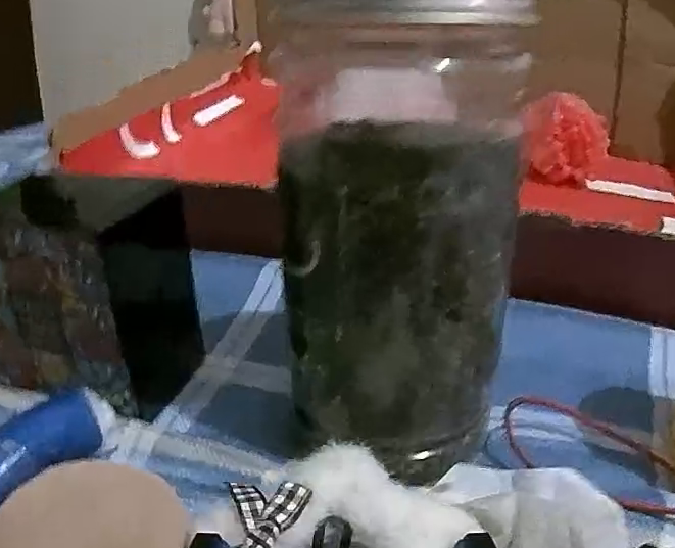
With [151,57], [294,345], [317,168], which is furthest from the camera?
[151,57]

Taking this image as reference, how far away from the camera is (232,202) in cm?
25.4

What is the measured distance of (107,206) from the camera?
16.6cm

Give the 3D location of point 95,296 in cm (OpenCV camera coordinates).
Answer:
(-6.5, 0.4, 16.1)

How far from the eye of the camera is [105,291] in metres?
0.16

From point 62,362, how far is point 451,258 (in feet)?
0.40

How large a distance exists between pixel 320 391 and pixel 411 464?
0.03 m

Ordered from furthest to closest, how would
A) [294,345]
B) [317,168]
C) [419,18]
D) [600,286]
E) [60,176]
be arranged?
[600,286] → [60,176] → [294,345] → [317,168] → [419,18]

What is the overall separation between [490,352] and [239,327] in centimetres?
10.6

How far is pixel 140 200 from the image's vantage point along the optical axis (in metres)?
0.17

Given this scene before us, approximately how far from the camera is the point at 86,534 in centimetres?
13.2

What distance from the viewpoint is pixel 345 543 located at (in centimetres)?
11.6

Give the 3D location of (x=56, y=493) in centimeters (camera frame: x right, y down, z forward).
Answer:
(-7.3, 5.4, 14.4)

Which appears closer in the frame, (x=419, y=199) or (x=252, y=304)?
(x=419, y=199)

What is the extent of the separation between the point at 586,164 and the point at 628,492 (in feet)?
0.87

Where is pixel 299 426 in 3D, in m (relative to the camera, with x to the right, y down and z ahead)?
(-0.011, 0.043, 0.177)

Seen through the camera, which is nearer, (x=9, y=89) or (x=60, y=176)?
(x=60, y=176)

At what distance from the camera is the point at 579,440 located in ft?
0.57

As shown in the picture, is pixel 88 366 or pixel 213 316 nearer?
pixel 88 366

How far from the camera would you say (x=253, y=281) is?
0.25 meters

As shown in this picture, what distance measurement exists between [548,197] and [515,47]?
0.832 feet

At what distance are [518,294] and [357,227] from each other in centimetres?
13.1

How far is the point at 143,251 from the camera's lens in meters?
0.17
